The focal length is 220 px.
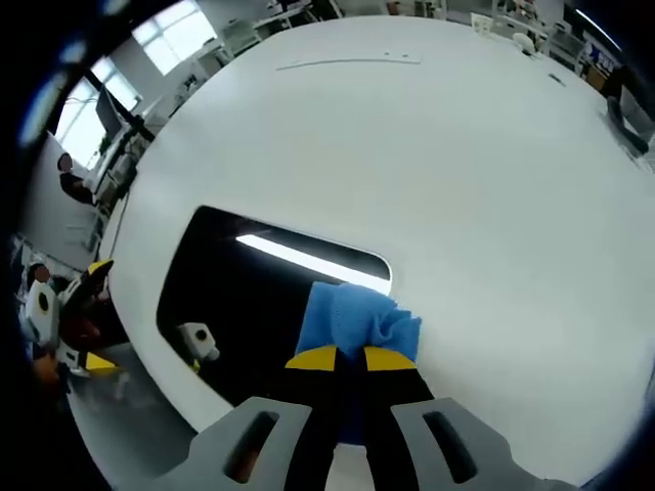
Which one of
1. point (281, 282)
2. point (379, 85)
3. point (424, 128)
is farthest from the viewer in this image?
point (379, 85)

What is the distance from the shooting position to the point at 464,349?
11.8 centimetres

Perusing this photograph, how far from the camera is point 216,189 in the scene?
0.22 m

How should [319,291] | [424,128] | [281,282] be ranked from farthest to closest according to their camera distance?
1. [424,128]
2. [281,282]
3. [319,291]

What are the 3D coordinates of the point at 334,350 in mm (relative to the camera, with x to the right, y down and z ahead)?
(-3, 50, 99)

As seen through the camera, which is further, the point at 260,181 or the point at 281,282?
the point at 260,181

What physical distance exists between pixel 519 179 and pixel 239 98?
1.519ft

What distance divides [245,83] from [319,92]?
262 mm

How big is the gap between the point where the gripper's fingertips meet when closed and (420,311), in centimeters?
4.5

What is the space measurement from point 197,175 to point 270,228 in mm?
187

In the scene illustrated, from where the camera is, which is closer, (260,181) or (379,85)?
(260,181)

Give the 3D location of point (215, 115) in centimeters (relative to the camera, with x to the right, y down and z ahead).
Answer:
(-24.8, -26.8, 31.6)

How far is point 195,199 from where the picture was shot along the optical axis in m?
0.23

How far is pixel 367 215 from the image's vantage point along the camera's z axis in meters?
0.17

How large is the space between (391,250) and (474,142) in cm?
14.8

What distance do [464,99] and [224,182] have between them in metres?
0.32

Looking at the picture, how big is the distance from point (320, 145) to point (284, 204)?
0.07m

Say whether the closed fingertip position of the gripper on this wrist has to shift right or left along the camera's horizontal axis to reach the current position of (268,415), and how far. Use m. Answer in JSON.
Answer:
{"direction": "left", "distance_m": 0.034}

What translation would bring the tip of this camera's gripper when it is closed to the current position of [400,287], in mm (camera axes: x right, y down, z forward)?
(30, -29, 14)

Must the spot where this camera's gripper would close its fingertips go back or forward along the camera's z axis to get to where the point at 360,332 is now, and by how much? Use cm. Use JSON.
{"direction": "back", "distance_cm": 2.3}

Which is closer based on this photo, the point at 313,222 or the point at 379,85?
the point at 313,222

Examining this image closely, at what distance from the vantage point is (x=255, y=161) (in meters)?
0.22

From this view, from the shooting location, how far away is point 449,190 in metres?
0.16

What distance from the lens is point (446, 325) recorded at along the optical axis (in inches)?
4.96

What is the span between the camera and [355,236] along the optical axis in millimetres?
161

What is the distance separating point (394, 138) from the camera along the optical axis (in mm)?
187

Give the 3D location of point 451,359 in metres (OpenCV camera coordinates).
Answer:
(0.076, 0.075, 0.117)
